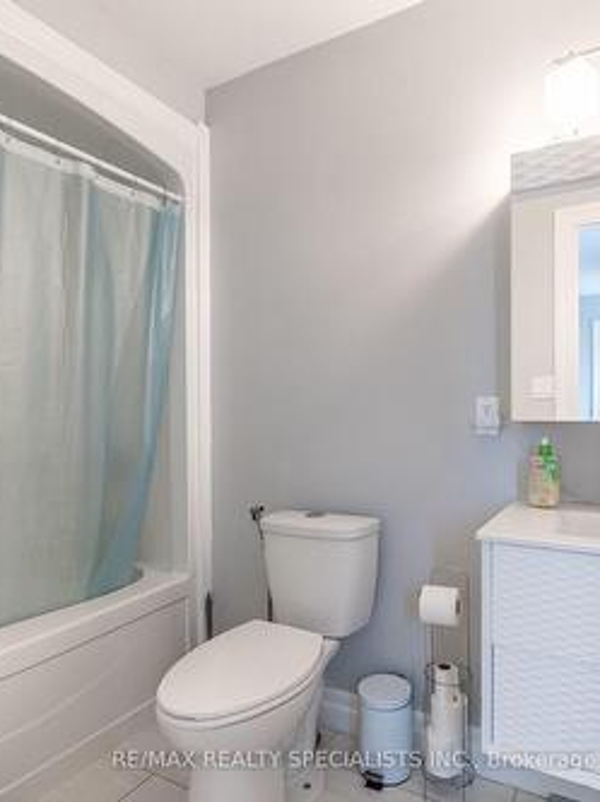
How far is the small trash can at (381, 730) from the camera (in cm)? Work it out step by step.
Opposite edges: (384, 672), (388, 786)
Actual size ≈ 33.0 cm
Size in pixels = √((388 − 384)² + (786 − 672)²) = 114 px
Focal length ≈ 530 px
Depth = focal length × actual size / size in pixels = 530 × 33.0 / 114 = 153.4 cm
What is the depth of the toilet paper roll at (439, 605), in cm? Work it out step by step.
Opposite edges: (418, 606), (461, 606)
Actual size ≈ 11.4 cm
Size in pixels = 461 − 418 = 43 px
Depth = focal length × actual size / size in pixels = 530 × 11.4 / 43 = 140.5 cm
